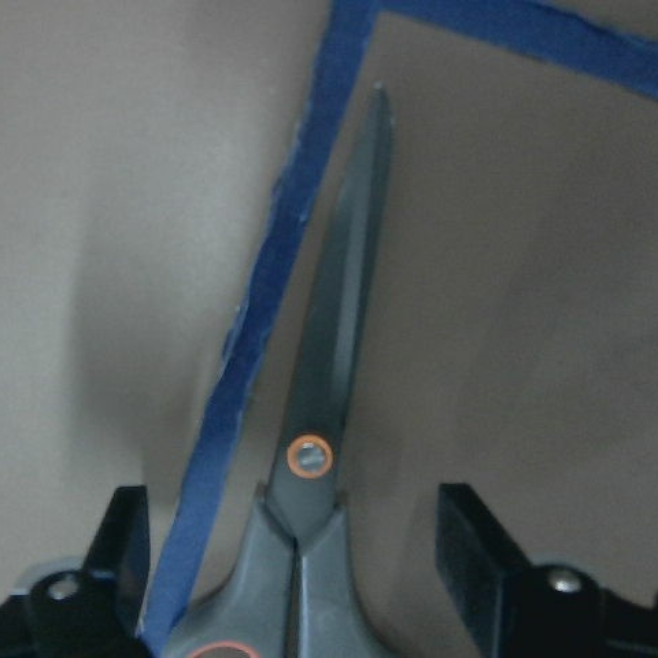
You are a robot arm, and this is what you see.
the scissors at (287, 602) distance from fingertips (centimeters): 1.0
